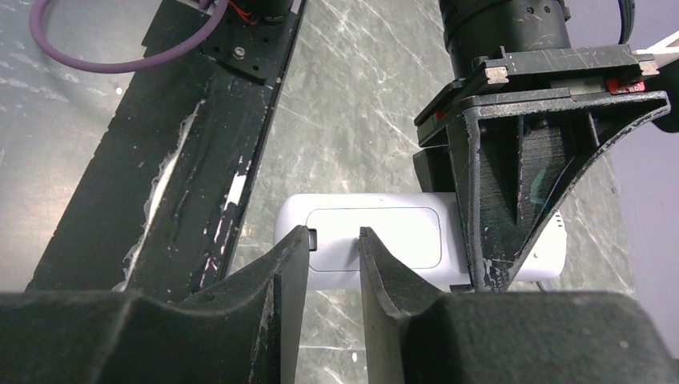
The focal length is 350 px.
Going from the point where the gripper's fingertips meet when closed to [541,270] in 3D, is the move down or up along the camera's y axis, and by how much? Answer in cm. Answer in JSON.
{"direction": "down", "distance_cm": 2.0}

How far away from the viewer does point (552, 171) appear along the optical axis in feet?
0.516

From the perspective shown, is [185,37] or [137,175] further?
[185,37]

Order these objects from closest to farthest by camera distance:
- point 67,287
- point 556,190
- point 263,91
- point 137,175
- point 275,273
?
point 275,273, point 556,190, point 67,287, point 137,175, point 263,91

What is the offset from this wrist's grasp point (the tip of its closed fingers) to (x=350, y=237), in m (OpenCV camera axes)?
(0.008, 0.002, 0.006)

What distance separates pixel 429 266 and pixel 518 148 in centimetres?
6.4

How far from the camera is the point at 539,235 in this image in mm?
154

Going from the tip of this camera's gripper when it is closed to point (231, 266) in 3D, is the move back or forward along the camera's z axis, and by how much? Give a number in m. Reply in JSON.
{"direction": "forward", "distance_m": 0.150}

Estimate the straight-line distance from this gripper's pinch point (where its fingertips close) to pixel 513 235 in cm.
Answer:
8.0

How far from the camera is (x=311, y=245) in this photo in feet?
0.501

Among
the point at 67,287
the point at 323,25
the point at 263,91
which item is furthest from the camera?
the point at 323,25

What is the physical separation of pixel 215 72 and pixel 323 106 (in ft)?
0.393

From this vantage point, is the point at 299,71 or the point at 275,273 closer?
the point at 275,273

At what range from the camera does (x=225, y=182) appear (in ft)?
1.037

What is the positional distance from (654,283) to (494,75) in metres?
0.715

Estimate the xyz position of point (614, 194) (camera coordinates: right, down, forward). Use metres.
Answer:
(0.544, 0.009, 0.695)

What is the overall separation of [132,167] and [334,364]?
243mm

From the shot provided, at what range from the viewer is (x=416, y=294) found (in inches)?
3.02

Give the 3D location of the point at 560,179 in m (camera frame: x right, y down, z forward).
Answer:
(0.098, -0.005, 0.157)

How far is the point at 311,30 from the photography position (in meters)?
0.423

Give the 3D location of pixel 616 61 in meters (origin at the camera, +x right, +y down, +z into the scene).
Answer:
(0.118, -0.056, 0.150)

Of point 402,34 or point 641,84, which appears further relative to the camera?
point 402,34

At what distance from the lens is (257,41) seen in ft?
1.204

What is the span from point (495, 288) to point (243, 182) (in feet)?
0.796

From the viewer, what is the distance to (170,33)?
327 millimetres

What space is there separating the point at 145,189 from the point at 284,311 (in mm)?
238

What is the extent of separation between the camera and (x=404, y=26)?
51.6cm
